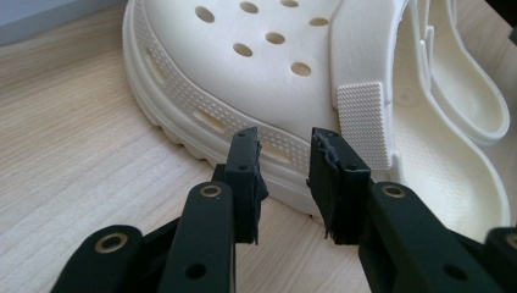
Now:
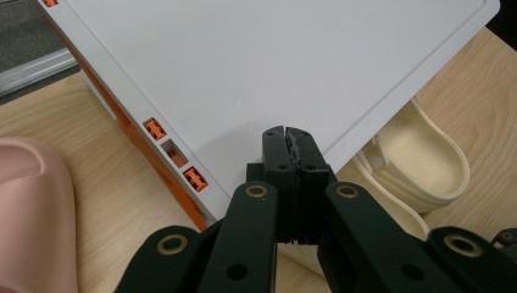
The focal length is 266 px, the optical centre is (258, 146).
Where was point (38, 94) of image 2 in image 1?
out of view
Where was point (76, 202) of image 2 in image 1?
out of view
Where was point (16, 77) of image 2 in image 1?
out of view
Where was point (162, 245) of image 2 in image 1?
on the gripper
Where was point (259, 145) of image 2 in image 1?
moved
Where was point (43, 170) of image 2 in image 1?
out of view
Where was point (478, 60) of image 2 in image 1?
out of view
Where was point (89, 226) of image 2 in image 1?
out of view
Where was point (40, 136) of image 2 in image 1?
out of view
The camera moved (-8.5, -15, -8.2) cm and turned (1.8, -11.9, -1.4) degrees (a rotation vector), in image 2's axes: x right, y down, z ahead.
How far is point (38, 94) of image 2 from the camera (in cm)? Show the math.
In image 1: out of view, so can't triangulate
Estimated depth ≈ 28.0 cm
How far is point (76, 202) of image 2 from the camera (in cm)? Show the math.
In image 1: out of view, so can't triangulate
Estimated depth ≈ 24.6 cm
